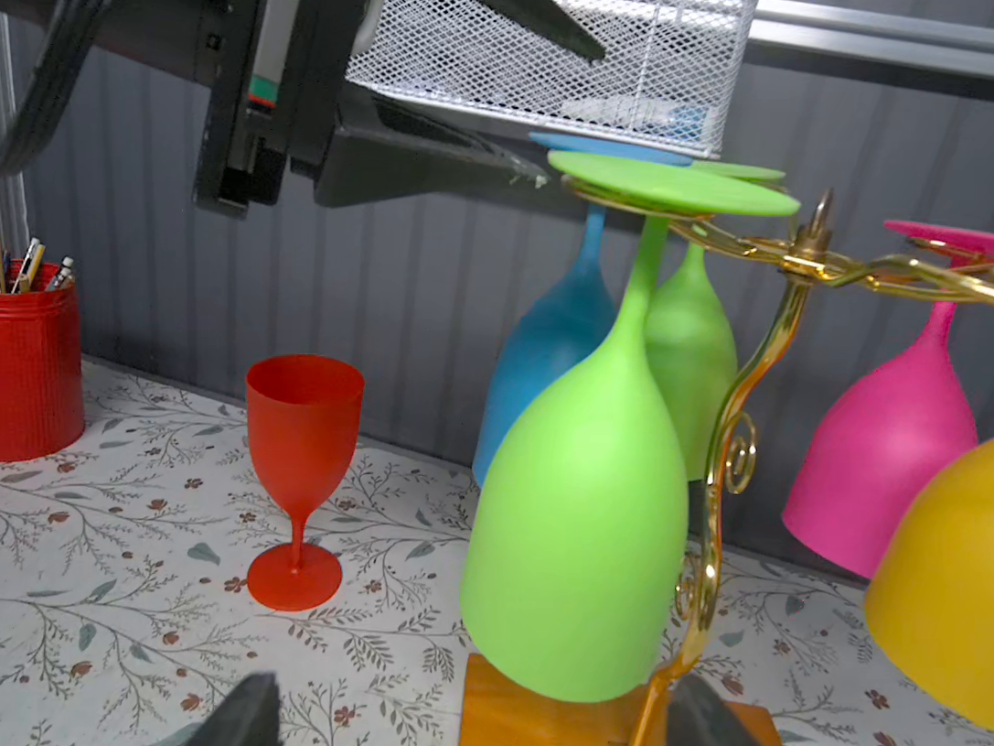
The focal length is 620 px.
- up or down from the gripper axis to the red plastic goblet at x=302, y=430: down
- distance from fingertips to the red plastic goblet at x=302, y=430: 0.338 m
